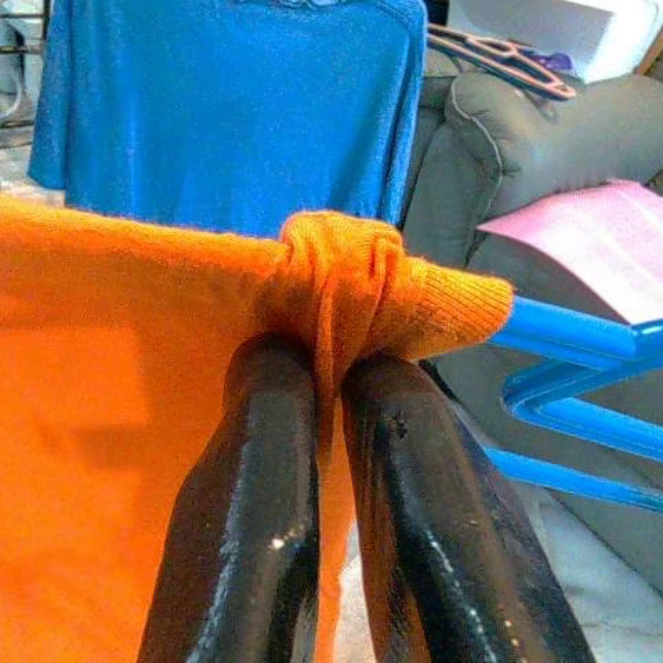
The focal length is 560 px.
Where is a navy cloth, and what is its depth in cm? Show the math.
Position in the image: (198, 113)
Opposite edges: (37, 118), (415, 118)
Apparent span = 415 - 37 = 378 px
Real span: about 46.0 cm
Distance from the camera = focal length * real span / apparent span = 560 * 46.0 / 378 = 68.1 cm
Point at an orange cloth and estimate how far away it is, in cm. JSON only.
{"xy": [39, 351], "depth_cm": 11.1}
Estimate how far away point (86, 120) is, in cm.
67.6
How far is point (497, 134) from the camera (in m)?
0.846
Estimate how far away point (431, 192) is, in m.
1.015
